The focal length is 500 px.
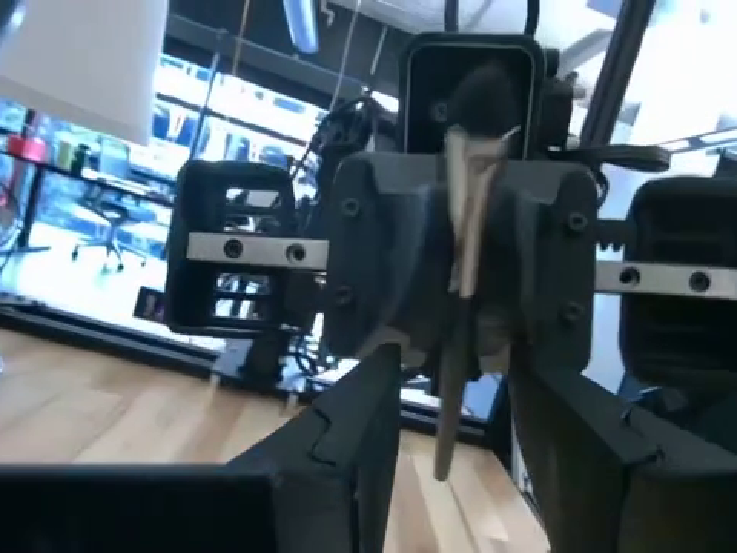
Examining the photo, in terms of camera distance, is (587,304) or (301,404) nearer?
(587,304)

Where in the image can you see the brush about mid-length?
[455,292]

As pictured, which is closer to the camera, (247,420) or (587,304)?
(587,304)

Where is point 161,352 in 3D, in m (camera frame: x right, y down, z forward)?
(-0.277, 0.103, 0.695)

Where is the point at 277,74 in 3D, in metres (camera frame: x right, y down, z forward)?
(-0.718, -1.605, 4.038)

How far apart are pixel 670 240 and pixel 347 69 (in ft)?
13.760

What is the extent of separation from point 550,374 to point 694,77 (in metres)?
3.854

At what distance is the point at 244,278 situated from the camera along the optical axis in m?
0.165

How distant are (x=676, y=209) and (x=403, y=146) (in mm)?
92

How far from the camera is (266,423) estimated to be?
2.000 ft

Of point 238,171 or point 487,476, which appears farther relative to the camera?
point 487,476

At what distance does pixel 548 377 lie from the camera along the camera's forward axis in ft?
0.276

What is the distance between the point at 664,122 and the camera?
342.6 centimetres

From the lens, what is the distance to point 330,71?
13.175 feet

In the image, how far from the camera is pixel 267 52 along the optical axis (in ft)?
13.221

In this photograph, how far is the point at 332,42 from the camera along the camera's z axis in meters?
3.990

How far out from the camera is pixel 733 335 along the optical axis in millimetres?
138

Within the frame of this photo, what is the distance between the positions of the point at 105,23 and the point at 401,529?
50.2cm
